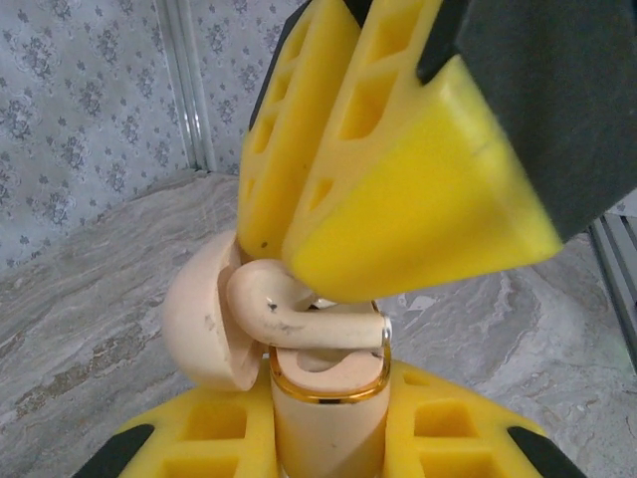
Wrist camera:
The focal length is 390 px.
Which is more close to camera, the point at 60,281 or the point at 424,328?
the point at 424,328
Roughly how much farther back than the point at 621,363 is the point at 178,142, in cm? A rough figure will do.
42 cm
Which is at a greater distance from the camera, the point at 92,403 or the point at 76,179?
the point at 76,179
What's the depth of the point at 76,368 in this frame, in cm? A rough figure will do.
37 cm
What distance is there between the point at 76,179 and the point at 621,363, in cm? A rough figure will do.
73 cm
